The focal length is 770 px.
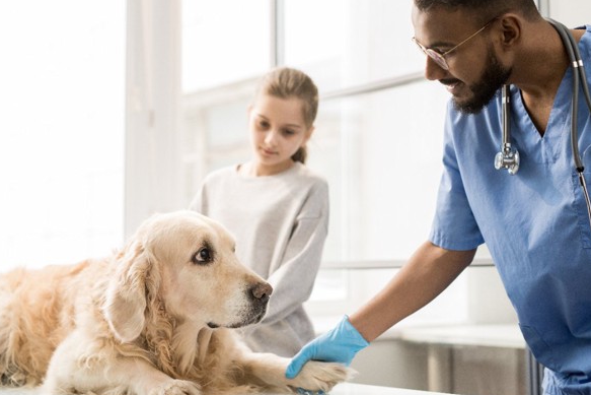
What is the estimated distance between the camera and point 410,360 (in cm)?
236

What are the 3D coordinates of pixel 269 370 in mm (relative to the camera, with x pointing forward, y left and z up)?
(1480, 50, -328)

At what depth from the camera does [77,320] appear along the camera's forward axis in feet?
4.83

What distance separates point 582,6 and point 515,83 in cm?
68

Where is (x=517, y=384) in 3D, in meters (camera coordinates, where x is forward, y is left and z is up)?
(2.06, -0.59, -0.49)

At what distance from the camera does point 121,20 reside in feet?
9.96

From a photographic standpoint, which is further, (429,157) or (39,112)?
(39,112)

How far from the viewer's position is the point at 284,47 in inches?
113

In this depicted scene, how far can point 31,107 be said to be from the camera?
10.6 ft

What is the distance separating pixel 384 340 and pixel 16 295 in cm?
116

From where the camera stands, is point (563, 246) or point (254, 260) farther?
point (254, 260)

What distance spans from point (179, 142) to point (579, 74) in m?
1.81

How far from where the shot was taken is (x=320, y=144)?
2.78m

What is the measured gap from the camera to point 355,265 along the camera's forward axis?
2552 millimetres

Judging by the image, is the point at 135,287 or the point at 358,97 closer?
the point at 135,287

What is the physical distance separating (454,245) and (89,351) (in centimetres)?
72

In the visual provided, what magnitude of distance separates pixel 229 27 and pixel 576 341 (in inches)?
162

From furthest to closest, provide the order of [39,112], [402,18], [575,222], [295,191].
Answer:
[39,112]
[402,18]
[295,191]
[575,222]

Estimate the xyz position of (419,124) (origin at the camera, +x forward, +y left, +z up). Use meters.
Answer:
(2.35, -0.38, 0.22)

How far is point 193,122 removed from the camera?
581 cm

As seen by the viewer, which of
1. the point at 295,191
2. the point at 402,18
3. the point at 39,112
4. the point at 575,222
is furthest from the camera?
the point at 39,112

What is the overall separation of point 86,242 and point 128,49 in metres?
0.80

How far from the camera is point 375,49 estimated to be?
8.21 feet
